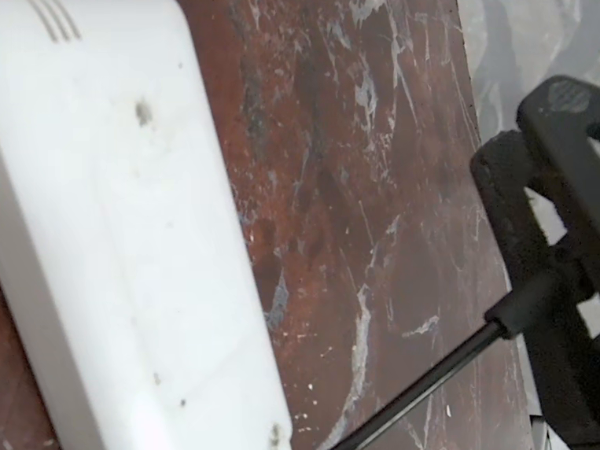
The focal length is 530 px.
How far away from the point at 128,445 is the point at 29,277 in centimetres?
3.0

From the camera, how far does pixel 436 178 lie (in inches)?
13.05

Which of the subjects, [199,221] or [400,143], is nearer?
[199,221]

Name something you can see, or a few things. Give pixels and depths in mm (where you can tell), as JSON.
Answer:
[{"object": "remote control", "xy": [116, 283], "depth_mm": 79}, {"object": "pink screwdriver", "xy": [411, 399]}]

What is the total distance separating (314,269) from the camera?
0.184 meters

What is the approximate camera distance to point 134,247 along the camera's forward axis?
8.4 cm

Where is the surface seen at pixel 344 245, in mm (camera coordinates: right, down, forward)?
(14, 8, 208)

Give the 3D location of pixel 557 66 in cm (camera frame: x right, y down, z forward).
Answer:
(18.1, -10.5, 47.7)

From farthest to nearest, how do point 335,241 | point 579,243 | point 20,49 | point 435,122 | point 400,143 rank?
point 435,122 → point 400,143 → point 335,241 → point 579,243 → point 20,49

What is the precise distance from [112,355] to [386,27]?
0.794ft

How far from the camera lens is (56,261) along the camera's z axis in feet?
0.237

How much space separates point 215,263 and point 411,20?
255 mm

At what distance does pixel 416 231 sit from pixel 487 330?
130 mm

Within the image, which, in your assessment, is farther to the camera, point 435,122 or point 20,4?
point 435,122

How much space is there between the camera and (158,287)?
0.289 feet

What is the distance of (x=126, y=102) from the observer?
8.8 centimetres

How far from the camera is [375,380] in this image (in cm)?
21.8

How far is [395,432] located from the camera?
0.230 m
